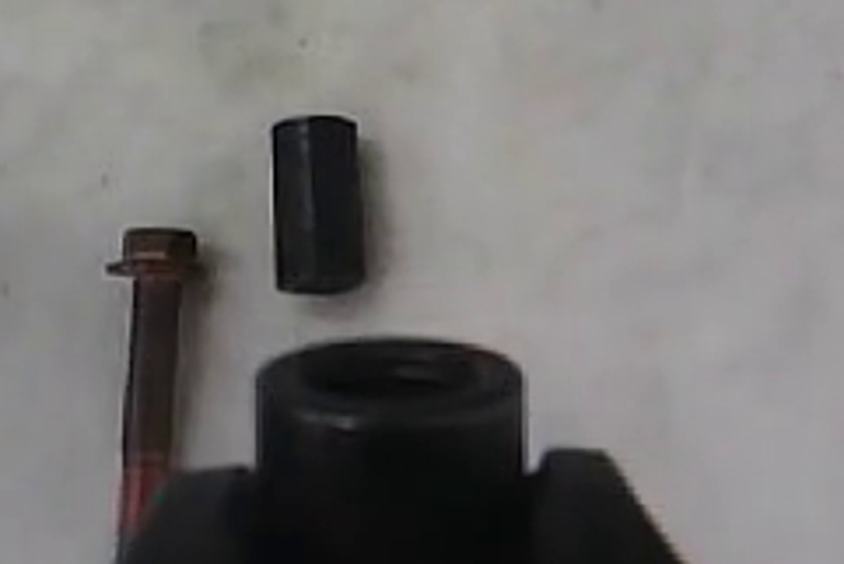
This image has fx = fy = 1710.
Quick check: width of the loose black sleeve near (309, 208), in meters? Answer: 0.019 meters
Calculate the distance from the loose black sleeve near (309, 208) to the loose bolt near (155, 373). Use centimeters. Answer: 4.9 centimeters
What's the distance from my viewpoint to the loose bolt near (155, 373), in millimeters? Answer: 360 millimeters
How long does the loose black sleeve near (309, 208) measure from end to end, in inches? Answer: 1.4 inches
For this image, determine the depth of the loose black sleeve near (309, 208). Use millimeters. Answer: 350 millimeters
